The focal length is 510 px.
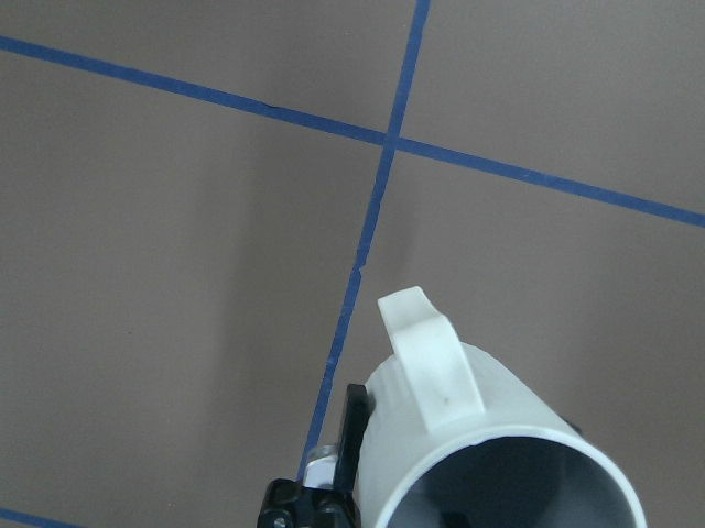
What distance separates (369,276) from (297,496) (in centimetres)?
23.8

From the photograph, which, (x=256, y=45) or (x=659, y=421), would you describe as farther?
(x=659, y=421)

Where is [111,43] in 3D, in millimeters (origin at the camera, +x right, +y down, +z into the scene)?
(-181, -168, 384)

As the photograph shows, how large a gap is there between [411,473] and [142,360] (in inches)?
13.01

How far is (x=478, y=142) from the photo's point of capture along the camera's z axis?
396 millimetres

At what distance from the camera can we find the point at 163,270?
1.355ft

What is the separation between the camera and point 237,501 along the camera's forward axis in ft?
1.470

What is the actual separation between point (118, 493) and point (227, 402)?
13.1 cm

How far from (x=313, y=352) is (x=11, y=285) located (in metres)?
0.251

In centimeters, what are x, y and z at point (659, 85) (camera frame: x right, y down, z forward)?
(23.3, -13.8, 38.8)

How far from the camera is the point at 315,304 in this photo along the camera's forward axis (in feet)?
1.371

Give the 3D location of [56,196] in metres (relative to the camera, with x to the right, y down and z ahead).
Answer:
(-0.233, -0.056, 0.403)

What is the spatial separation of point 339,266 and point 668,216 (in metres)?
0.263

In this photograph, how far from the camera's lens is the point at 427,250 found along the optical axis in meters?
0.410

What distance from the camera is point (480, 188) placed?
0.402m

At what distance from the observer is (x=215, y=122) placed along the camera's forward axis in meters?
0.393

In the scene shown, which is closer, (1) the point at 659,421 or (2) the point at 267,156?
(2) the point at 267,156

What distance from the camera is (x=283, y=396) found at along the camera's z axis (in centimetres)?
43.2

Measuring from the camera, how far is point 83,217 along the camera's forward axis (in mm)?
406

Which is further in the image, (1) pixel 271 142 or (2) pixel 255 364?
(2) pixel 255 364

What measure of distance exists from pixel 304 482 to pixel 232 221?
0.252 m
